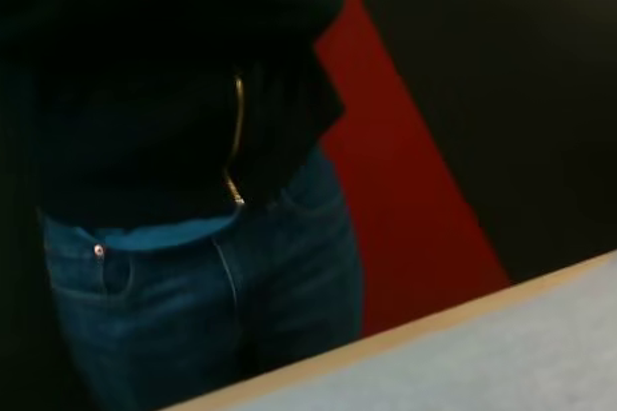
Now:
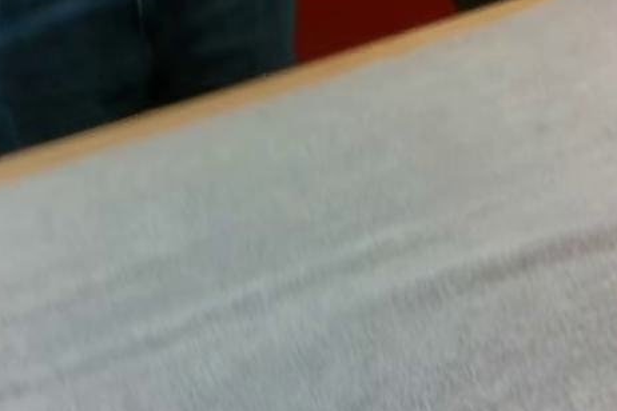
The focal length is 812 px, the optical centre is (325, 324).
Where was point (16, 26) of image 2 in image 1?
[137, 319]
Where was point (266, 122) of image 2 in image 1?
[337, 390]
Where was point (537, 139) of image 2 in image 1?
[568, 406]
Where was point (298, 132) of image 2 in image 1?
[364, 399]
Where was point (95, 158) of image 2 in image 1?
out of view
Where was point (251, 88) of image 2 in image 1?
[325, 359]
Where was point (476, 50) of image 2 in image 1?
[514, 323]
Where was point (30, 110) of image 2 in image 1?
[143, 382]
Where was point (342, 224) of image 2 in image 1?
out of view
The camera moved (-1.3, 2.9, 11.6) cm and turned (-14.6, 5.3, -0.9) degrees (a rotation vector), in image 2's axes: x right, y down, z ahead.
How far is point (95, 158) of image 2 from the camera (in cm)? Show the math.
In image 1: out of view, so can't triangulate
Depth ≈ 68.1 cm
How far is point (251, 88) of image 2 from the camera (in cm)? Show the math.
In image 1: (325, 359)
Lens distortion: small
Without the rotation = (325, 359) rotated by (14.6, -5.3, 0.9) degrees = (250, 148)
Disparity in y = 148 - 88 = 60 px
Pixels from centre = 148 - 324 = -176 px
Depth = (focal length * move down - pixels from centre * move ahead) / disparity = (812 * 2.9 - (-176) * 11.6) / 60 = (2354.8 - (-2041.6)) / 60 = 4396.4 / 60 = 73.3 cm
